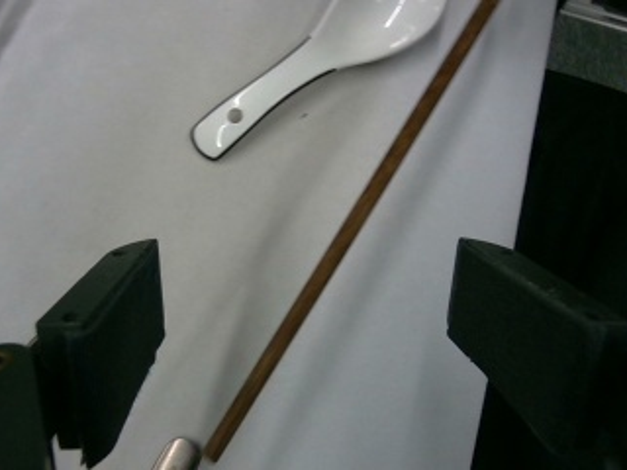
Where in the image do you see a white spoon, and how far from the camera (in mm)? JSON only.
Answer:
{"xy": [318, 67], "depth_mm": 182}

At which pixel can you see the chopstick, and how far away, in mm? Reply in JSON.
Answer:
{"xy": [347, 230], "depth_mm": 177}

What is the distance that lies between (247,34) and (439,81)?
9.2 centimetres

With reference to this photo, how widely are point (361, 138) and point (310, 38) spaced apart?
0.048 meters

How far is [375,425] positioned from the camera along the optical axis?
0.159 metres

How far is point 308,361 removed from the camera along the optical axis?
0.161 metres

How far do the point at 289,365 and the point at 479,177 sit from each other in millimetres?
115

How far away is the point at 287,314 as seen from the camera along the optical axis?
0.540 feet

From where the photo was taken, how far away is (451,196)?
189 millimetres

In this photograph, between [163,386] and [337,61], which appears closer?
[163,386]

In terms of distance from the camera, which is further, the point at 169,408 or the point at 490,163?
the point at 490,163

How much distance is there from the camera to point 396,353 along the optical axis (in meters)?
0.167

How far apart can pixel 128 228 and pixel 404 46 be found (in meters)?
0.144

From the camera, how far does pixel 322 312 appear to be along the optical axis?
0.167 meters

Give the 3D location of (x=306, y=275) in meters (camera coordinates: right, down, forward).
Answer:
(-0.003, 0.016, 0.170)

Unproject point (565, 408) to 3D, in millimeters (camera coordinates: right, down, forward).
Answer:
(40, 28, 73)

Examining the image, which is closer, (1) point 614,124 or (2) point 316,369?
(2) point 316,369

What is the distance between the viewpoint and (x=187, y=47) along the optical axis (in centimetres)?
19.0

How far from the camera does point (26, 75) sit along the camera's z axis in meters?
0.174
